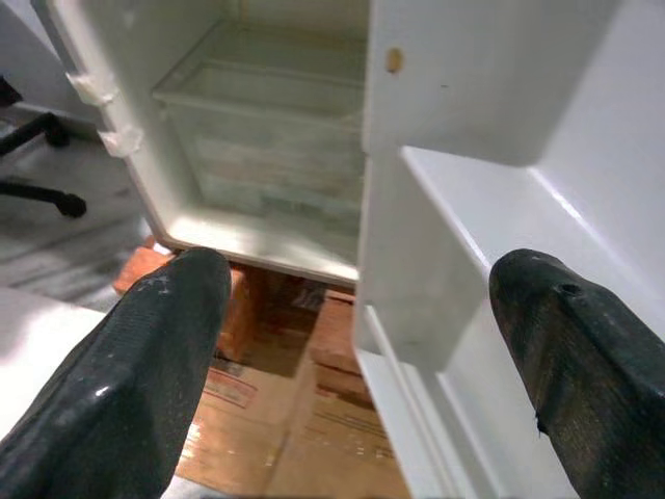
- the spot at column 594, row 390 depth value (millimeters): 65
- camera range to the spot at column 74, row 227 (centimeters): 103.1
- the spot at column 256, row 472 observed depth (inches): 28.6
